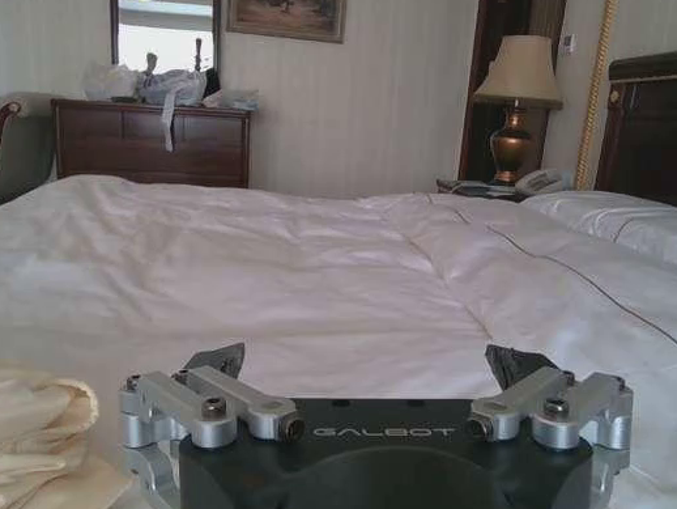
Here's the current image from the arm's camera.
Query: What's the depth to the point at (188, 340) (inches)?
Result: Estimated at 25.2 inches.
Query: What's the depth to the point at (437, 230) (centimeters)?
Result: 117.6 centimeters or so.
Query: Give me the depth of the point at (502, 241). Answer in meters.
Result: Around 1.067 meters.
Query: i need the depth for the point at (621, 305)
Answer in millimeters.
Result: Depth: 720 millimeters.
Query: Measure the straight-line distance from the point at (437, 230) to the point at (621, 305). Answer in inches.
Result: It's about 19.8 inches.
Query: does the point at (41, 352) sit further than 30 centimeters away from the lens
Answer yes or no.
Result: Yes.
